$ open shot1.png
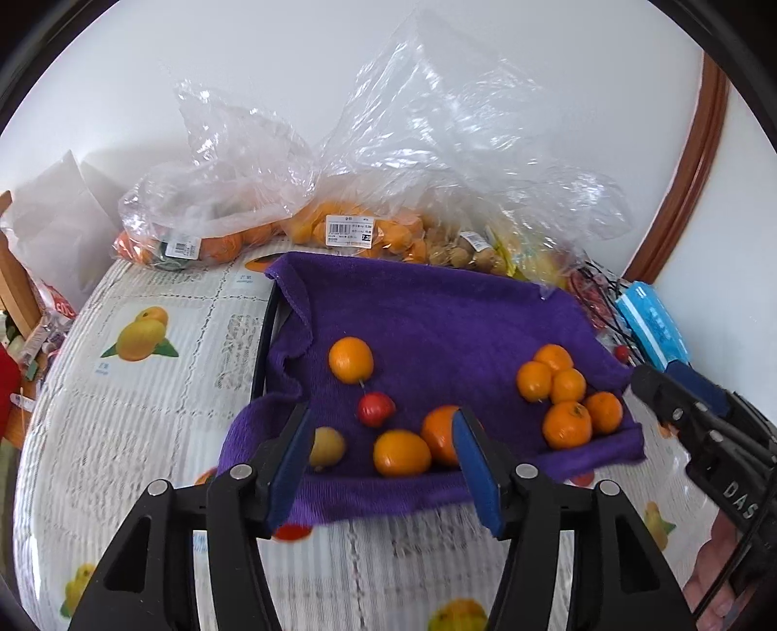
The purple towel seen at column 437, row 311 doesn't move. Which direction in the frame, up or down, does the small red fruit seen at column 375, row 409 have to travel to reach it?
Up
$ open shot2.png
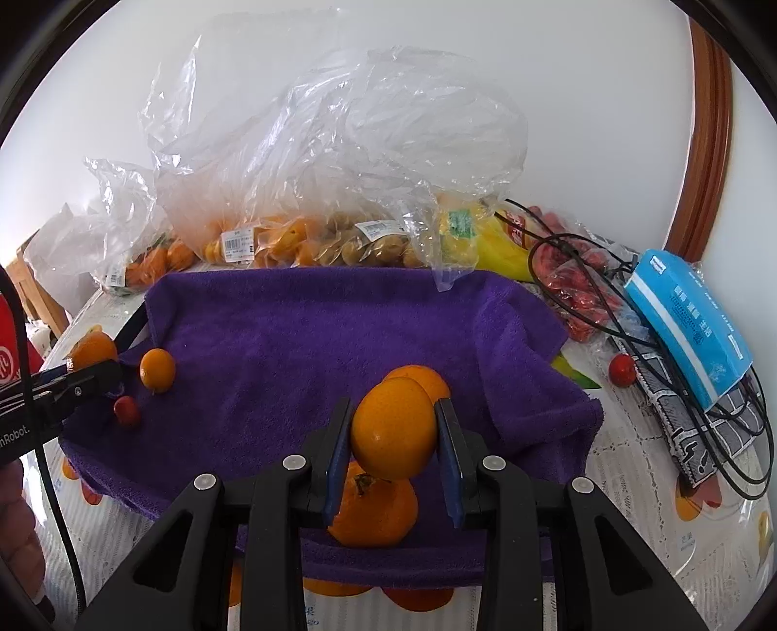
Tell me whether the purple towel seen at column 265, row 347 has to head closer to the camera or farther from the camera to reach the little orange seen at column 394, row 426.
Closer
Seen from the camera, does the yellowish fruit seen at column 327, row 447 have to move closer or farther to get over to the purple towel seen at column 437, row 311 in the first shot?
Farther
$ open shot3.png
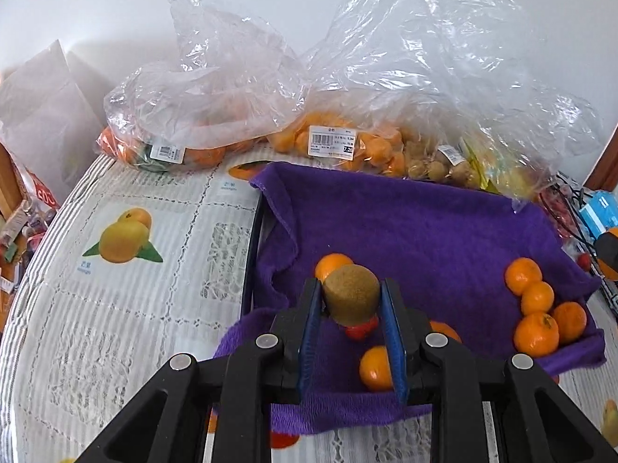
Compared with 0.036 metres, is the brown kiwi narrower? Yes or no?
Yes
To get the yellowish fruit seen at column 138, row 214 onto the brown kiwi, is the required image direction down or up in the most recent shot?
Down
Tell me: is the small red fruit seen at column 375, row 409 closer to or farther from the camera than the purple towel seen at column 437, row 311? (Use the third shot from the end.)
Closer
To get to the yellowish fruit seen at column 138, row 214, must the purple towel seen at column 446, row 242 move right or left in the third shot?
Left
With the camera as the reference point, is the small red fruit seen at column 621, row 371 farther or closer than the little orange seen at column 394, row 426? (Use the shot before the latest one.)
Farther
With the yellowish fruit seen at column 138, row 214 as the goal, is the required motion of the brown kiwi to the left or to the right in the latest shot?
Left
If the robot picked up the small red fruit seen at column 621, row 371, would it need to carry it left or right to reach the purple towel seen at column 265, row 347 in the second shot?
Left
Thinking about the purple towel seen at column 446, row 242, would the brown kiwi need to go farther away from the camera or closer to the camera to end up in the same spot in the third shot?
Farther
